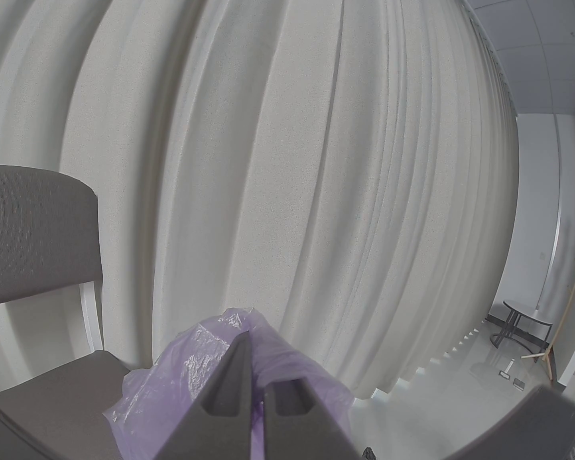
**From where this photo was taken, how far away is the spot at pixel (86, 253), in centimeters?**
Around 26.5 cm.

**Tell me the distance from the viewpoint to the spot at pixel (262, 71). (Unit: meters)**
Around 0.363 m.

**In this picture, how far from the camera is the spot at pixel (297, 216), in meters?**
Around 0.397 m.

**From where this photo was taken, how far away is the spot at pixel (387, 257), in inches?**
Around 21.9 in.

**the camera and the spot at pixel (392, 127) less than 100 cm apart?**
Yes.

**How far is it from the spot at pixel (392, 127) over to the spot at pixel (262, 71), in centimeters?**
Around 31.8 cm.

